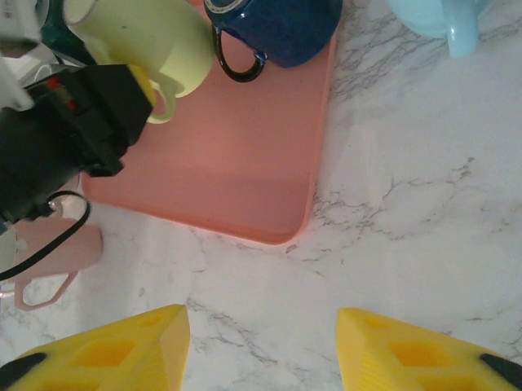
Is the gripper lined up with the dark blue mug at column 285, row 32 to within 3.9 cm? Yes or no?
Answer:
No
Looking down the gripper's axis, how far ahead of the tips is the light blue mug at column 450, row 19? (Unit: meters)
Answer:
About 0.112 m
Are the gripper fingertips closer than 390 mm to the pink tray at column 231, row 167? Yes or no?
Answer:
Yes
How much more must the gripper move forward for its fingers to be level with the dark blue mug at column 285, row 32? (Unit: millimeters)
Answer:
About 218 mm
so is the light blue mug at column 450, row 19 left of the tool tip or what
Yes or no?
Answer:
No
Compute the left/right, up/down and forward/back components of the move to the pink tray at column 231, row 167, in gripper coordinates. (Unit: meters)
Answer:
Left: 0.035 m / down: 0.040 m / forward: 0.252 m
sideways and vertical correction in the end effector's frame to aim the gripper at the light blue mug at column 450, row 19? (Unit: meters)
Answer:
Right: 0.093 m / up: 0.086 m
